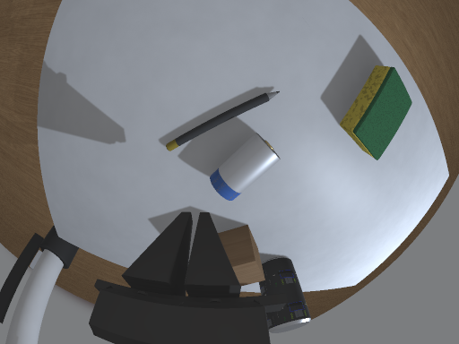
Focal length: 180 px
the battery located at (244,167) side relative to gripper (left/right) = right
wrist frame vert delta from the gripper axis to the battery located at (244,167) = 25 mm up
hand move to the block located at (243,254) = 42 mm right; 80 mm down; 20 mm forward
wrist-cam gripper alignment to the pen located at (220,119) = 19 mm right; 61 mm up
